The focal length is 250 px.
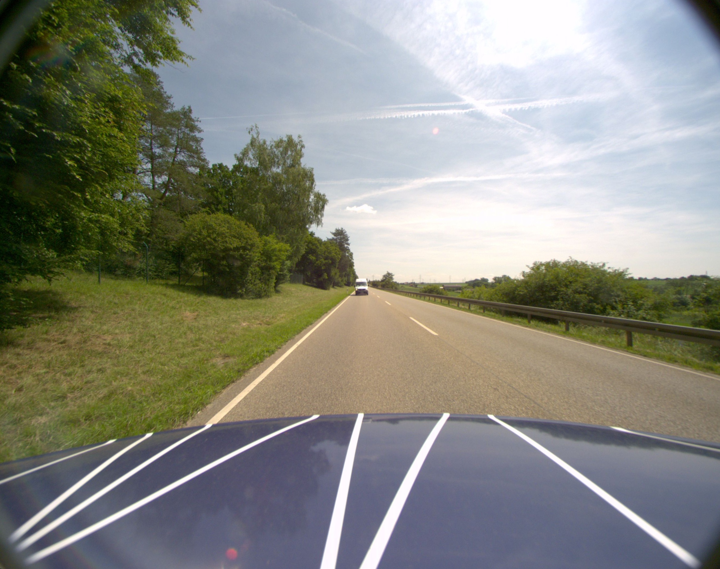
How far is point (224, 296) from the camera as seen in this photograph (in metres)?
17.4

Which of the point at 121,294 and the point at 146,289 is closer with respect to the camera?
the point at 121,294

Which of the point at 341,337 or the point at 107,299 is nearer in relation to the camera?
the point at 341,337

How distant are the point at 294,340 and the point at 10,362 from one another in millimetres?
5612

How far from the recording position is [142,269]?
20213 millimetres

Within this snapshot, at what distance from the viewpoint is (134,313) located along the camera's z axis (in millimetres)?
9626

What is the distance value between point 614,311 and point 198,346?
1821 centimetres

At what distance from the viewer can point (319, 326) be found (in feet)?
34.9

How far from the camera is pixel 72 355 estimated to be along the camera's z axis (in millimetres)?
5731

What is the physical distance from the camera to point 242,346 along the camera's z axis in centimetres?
722

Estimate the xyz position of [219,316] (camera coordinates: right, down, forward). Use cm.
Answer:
(-686, 142, 1222)

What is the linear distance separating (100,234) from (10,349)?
13.1 ft

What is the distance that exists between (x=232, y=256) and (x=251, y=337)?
11.1 metres

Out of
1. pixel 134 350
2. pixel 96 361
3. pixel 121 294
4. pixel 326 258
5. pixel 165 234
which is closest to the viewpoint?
pixel 96 361

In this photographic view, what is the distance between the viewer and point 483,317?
44.1 ft

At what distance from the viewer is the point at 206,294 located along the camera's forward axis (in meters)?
16.7

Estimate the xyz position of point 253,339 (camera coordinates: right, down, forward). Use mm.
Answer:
(-3401, 1639, 7950)

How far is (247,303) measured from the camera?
17576 mm

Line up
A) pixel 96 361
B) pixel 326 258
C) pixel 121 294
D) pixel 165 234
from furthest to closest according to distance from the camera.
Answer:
pixel 326 258, pixel 165 234, pixel 121 294, pixel 96 361

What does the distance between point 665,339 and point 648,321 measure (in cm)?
600

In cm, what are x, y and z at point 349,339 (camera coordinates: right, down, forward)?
(-36, 160, 784)

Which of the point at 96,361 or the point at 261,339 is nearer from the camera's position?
the point at 96,361

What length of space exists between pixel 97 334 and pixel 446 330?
10729 millimetres
